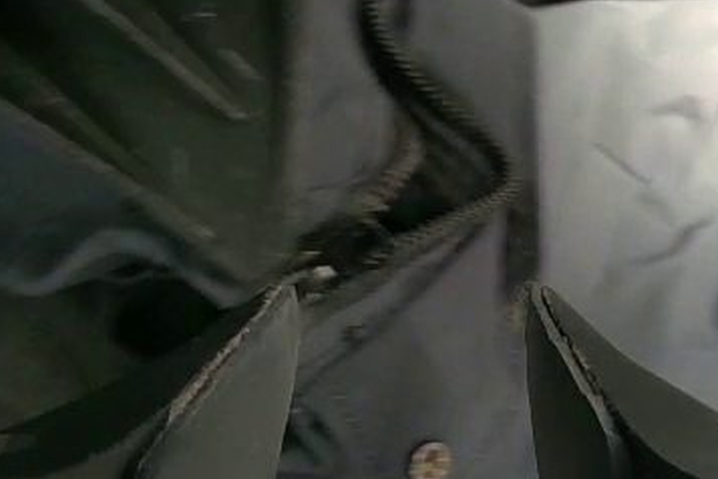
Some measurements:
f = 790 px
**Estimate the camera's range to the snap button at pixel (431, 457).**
about 18.6 centimeters

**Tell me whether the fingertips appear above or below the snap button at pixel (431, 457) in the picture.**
above

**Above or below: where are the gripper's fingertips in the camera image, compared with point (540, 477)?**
above

